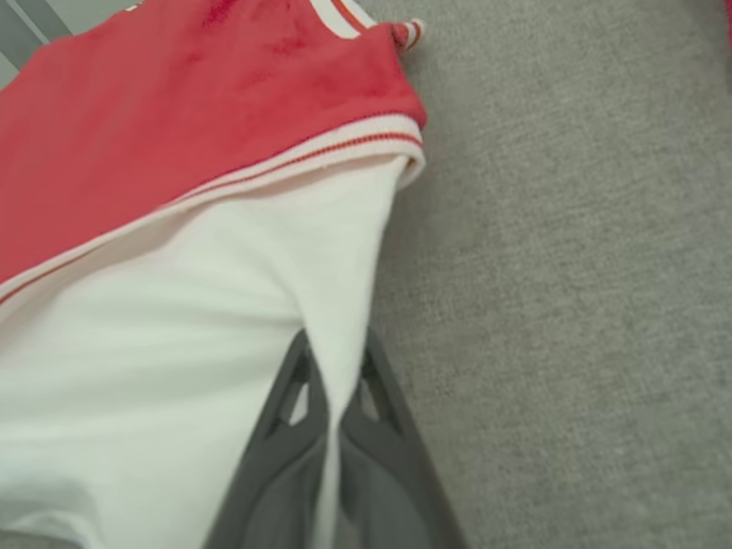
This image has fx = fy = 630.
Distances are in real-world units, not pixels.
From point (464, 185) to point (636, 419) it is 7.5 centimetres.
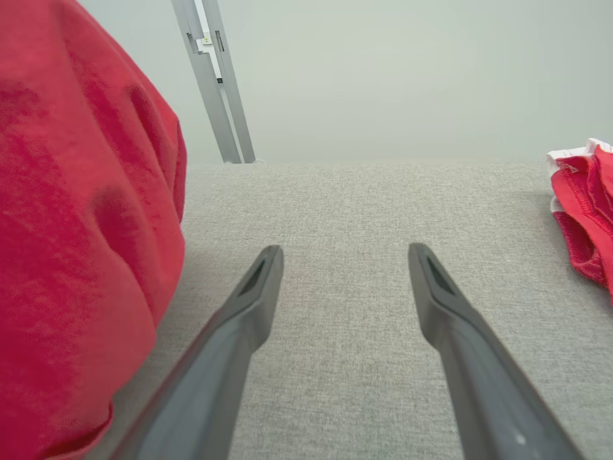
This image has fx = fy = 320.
From point (604, 71) to point (161, 360) it is 79.1 centimetres.
